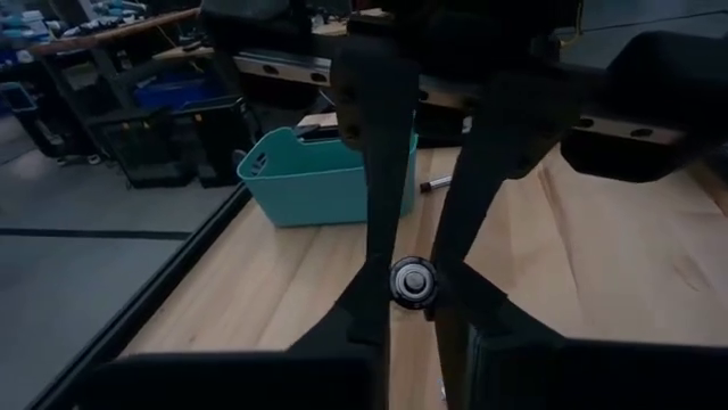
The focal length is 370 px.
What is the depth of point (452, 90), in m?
0.136
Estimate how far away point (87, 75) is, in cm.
303.4
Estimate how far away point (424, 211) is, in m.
0.417
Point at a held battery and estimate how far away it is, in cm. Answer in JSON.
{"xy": [412, 280], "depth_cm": 9.8}
